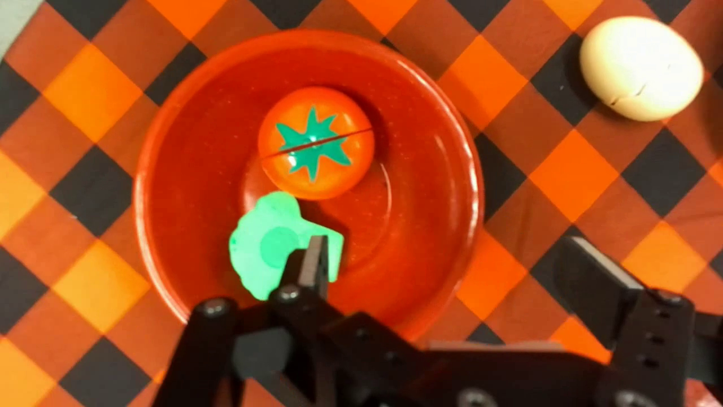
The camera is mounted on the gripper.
the spot at pixel (x=270, y=329) camera distance: 10.9 centimetres
the spot at pixel (x=431, y=167) z-depth: 21.7 centimetres
distance camera to the spot at pixel (x=447, y=27): 24.2 centimetres
the spot at pixel (x=250, y=87) camera distance: 21.1 centimetres
more distant: the spot at pixel (x=449, y=167) or the spot at pixel (x=680, y=380): The spot at pixel (x=449, y=167)
straight-line distance the spot at pixel (x=270, y=329) to the spot at pixel (x=147, y=115): 18.7 centimetres
